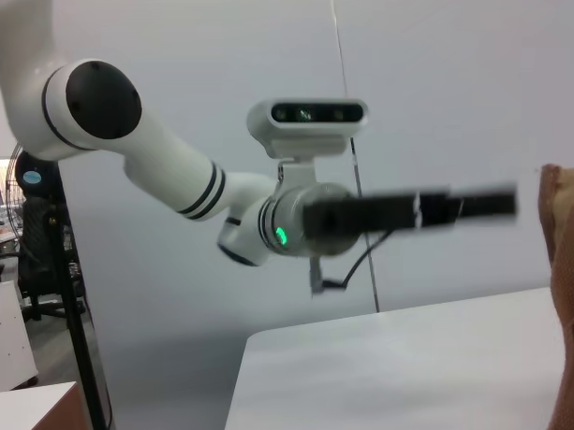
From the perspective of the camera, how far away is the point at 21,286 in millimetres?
4744

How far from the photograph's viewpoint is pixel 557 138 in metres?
0.790

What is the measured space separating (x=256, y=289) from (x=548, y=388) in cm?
43.1

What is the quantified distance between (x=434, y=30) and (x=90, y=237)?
1.889 ft

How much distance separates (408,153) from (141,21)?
41.6 cm

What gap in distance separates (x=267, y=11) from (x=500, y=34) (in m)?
0.319

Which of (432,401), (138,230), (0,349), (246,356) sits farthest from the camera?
(0,349)

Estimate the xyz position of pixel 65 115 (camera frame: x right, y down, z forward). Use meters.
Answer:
(-0.162, -0.073, 0.419)

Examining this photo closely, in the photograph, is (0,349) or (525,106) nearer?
(525,106)

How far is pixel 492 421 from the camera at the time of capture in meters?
0.494

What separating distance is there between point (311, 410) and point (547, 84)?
0.543 meters

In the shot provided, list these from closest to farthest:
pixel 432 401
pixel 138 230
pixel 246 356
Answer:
pixel 432 401 < pixel 246 356 < pixel 138 230

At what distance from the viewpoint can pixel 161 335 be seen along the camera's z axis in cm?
86.5

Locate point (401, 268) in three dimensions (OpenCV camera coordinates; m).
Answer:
(0.168, 0.079, 0.833)

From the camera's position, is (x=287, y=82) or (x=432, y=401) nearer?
(x=432, y=401)

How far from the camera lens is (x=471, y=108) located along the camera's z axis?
0.793 m

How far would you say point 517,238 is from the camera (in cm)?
81.4

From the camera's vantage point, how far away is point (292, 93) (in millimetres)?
802

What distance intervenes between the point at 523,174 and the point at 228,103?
427 mm

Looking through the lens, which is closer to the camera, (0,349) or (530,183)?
(530,183)

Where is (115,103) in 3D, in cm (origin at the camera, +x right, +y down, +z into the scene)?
(-13.0, -8.5, 43.3)

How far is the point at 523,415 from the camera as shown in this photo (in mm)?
494

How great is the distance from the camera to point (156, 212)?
2.747ft
